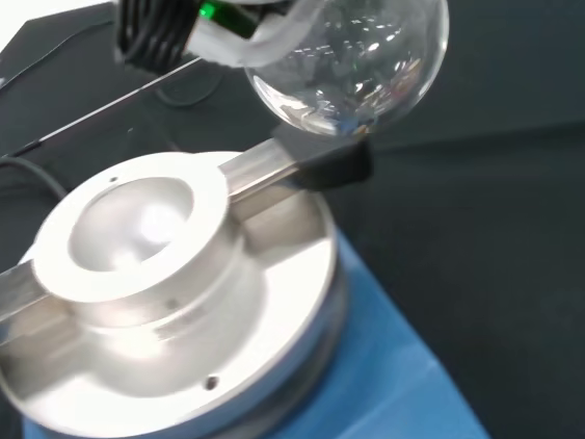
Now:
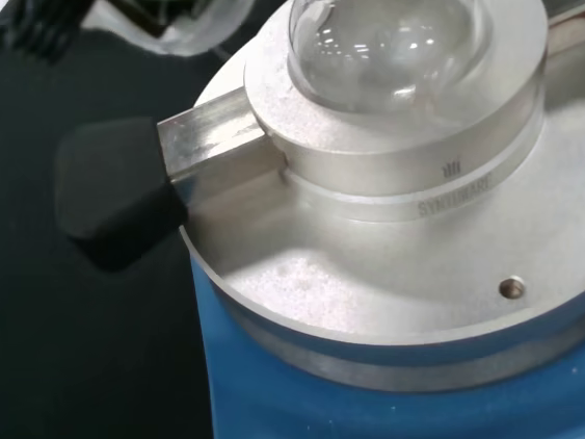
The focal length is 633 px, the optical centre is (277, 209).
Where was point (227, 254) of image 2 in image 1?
[28, 381]
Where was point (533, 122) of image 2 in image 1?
[233, 265]
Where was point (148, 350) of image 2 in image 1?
out of view
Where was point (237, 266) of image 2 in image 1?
[35, 390]
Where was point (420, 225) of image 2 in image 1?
[161, 345]
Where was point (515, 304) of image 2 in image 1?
[211, 394]
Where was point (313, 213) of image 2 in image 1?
[91, 344]
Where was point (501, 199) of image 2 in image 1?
[215, 320]
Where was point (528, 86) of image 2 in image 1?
[215, 244]
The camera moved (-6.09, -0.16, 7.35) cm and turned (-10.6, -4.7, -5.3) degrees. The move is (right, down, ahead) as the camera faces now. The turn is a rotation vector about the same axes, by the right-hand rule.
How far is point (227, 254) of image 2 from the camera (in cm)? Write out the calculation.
Same point in image 1: (28, 381)
Lens distortion: small
Corrected for the turn = (28, 381) rotated by (10.6, 4.7, 5.3) degrees = (84, 237)
Disparity in x = 84 - 227 = -143 px
Pixels from centre = 84 - 277 = -193 px
Depth = (focal length * move right - pixels from centre * move ahead) / disparity = (633 * (-6.09) - (-193) * 7.35) / (-143) = (-3854.97 - (-1418.55)) / (-143) = -2436.42 / (-143) = 17.0 cm
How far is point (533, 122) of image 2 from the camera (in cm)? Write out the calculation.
Same point in image 1: (233, 265)
Lens distortion: small
Corrected for the turn = (233, 265) rotated by (10.6, 4.7, 5.3) degrees = (286, 146)
Disparity in x = 286 - 533 = -247 px
Pixels from centre = 286 - 277 = 9 px
Depth = (focal length * move right - pixels from centre * move ahead) / disparity = (633 * (-6.09) - 9 * 7.35) / (-247) = (-3854.97 - 66.15) / (-247) = -3921.12 / (-247) = 15.9 cm
